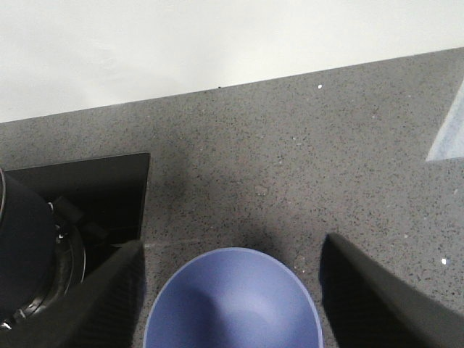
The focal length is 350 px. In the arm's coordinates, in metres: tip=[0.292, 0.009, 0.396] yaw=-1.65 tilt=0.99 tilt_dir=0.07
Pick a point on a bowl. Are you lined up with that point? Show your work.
Bowl: at (233, 300)
Where the gripper would land, going straight down: below the picture
Error right in the picture ~ -0.061 m
Error up in the picture ~ 0.055 m
Picture right, in the arm's axes = (cos(yaw), sin(yaw)) = (cos(-1.65), sin(-1.65)) = (-0.079, -0.997)
Picture up, in the arm's axes = (-sin(yaw), cos(yaw)) = (0.997, -0.079)
Move = error right * picture right + error up * picture up = -0.061 * (-0.079, -0.997) + 0.055 * (0.997, -0.079) = (0.060, 0.056) m
Target = tip + move = (0.292, 0.009) + (0.060, 0.056) = (0.352, 0.065) m
Distance to move = sqrt(0.060**2 + 0.056**2) = 0.082 m
Lined up (within 0.02 m)? 0.082 >= 0.02, so no
